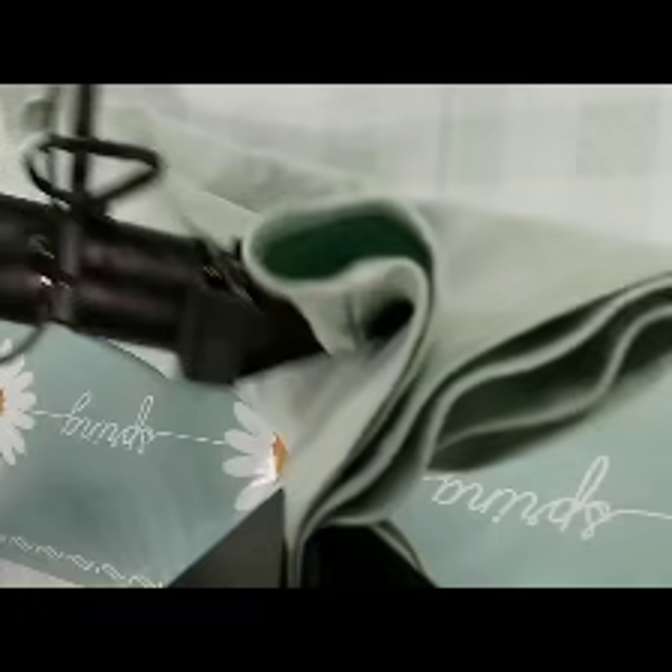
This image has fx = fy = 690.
**How far is pixel 622,232 from me, looking through this camera in cm?**
37.0cm

**Looking at this photo, what's the depth of pixel 91,478 in cm?**
56.3cm

**How far off is pixel 259,133 from whoever took this picture in cm?**
47.5cm

**How far back from the lens is pixel 223,553 in cm?**
14.6cm

**How far is pixel 388,151 from me, looking through this camera in cm?**
43.2cm

